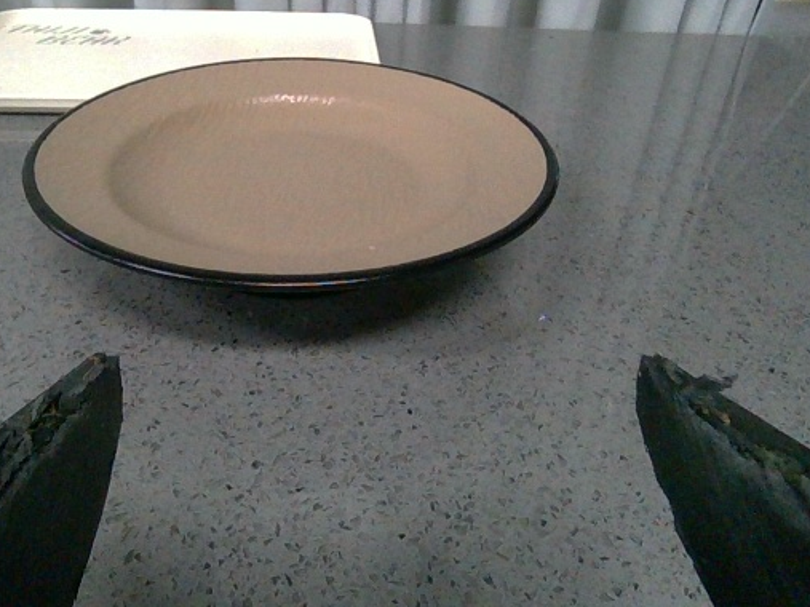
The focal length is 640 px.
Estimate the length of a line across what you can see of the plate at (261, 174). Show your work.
True size ≈ 21.0 cm
Edges: (24, 175), (556, 175)
Apparent size = 556 - 24 = 532 px
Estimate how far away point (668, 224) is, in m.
0.323
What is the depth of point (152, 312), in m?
0.258
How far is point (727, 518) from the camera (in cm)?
8.0
